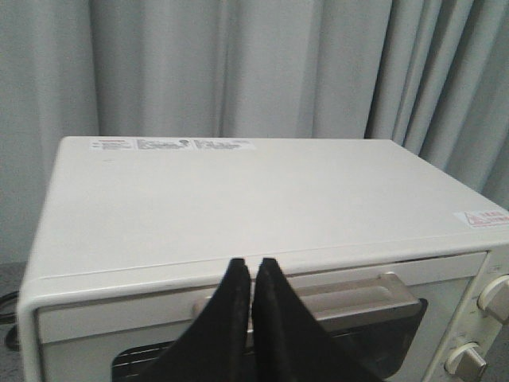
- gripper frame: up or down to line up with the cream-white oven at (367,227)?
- Down
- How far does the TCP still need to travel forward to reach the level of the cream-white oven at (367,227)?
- 14.6 cm
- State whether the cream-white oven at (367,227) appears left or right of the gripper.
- Right
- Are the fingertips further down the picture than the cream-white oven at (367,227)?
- Yes
